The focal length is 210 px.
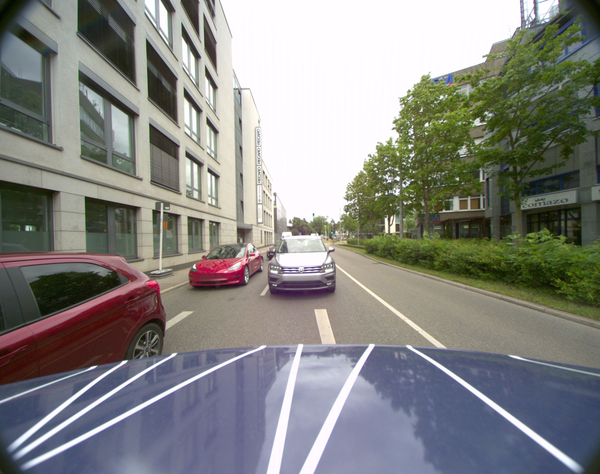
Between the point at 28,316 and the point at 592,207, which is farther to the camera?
the point at 592,207

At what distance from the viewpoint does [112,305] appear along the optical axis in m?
2.17

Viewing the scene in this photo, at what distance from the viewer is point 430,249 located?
9.45m

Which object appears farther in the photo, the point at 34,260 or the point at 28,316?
the point at 34,260

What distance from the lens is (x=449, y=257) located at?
7952 mm

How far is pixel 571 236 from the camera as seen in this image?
14.9 metres

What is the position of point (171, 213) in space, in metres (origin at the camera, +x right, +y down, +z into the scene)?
(-6.12, -1.21, 9.95)

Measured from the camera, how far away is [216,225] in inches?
631

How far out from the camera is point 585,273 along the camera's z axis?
4282 millimetres

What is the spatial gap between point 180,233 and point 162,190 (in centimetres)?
228

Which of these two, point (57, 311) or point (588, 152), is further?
point (588, 152)

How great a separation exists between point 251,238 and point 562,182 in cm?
2631

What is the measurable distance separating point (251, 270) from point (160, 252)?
3.81m

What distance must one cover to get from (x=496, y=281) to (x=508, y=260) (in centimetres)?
86

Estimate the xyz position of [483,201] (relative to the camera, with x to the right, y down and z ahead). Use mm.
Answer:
(21370, -4453, 24750)

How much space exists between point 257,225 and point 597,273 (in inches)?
1095

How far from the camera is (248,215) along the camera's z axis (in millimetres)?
26843

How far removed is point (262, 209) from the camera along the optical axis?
29.5 m

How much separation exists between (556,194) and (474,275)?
1218 centimetres

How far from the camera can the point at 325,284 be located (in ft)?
17.0

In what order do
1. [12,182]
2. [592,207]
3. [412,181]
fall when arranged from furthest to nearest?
[412,181], [592,207], [12,182]

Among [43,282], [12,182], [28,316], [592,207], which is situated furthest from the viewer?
[592,207]

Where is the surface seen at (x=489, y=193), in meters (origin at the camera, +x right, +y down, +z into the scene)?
(17.78, -4.31, 19.86)
